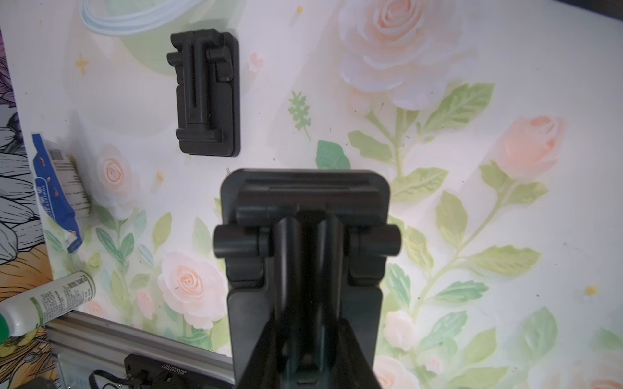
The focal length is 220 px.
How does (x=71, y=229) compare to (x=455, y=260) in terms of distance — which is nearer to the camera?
(x=455, y=260)

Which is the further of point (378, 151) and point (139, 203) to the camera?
point (139, 203)

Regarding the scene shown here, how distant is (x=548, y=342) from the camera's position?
0.204 metres

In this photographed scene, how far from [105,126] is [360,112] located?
330 millimetres

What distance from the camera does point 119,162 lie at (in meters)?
0.296

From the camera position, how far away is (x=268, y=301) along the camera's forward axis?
0.087 meters

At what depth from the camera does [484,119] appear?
18.5cm

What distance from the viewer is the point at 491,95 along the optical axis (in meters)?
0.180

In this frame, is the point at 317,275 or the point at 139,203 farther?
the point at 139,203

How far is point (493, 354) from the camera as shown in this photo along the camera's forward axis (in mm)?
218

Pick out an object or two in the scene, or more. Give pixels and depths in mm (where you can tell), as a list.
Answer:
- black phone stand (304, 191)
- white bottle (44, 307)
- blue packet (57, 182): 274 mm

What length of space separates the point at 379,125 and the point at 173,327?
15.05 inches

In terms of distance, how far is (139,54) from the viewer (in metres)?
0.258

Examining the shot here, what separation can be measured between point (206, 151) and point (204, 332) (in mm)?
242

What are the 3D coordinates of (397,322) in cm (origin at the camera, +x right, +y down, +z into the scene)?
(10.0, 12.1, 23.7)

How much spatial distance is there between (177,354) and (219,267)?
0.171 m

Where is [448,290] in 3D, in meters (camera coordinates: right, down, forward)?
(0.143, 0.082, 0.218)

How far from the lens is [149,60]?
0.257 metres
